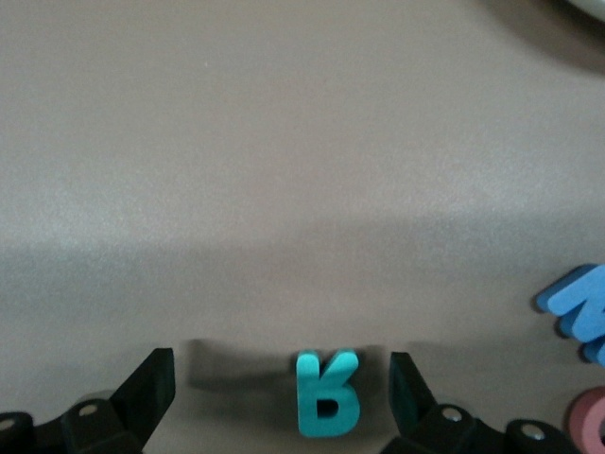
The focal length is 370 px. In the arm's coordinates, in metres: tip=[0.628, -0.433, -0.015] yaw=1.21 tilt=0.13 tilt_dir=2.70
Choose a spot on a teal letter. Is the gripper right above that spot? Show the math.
Teal letter: pixel (328, 402)
Spot straight below the gripper: (282, 369)
Offset right in the picture ≈ 0.020 m
Offset up in the picture ≈ -0.010 m
Picture right, in the arm's axes = (cos(yaw), sin(yaw)) = (cos(1.21), sin(1.21)) = (0.353, 0.936)
Picture up, in the arm's axes = (-sin(yaw), cos(yaw)) = (-0.936, 0.353)
Move = offset right * picture right + offset up * picture up = 0.020 * (0.353, 0.936) + (-0.010) * (-0.936, 0.353) = (0.016, 0.015) m
Target = tip + move = (0.628, -0.433) + (0.016, 0.015) = (0.644, -0.418) m
Distance to move = sqrt(0.016^2 + 0.015^2) = 0.022 m
Lined up (within 0.02 m)? 0.022 >= 0.02, so no
